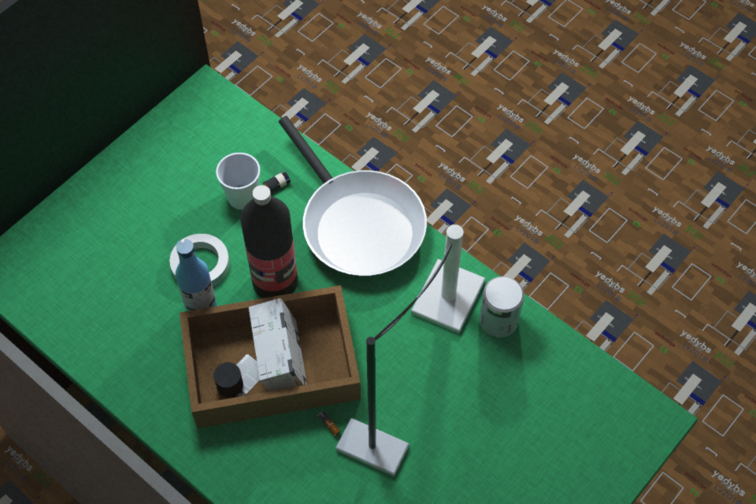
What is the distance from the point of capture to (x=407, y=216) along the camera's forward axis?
2.388 meters

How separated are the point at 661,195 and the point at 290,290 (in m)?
1.339

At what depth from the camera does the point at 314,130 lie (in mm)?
3341

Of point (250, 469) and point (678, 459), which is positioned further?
point (678, 459)

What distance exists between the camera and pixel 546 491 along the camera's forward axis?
210.4 cm

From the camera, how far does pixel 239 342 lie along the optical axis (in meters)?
2.248

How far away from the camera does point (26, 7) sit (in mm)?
2048

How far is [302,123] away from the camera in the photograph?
3353mm

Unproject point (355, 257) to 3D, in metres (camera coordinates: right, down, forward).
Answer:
(-0.044, 0.012, 2.339)

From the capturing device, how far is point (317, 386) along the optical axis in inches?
83.64

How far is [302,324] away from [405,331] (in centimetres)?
19.7

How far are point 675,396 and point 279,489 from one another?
122.3 centimetres

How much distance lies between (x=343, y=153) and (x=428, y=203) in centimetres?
28.0

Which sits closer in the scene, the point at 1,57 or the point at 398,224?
the point at 1,57

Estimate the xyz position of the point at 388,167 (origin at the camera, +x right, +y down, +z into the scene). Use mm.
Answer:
(29, -231, 3277)

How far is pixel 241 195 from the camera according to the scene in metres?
2.342

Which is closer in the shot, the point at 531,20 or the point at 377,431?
the point at 377,431
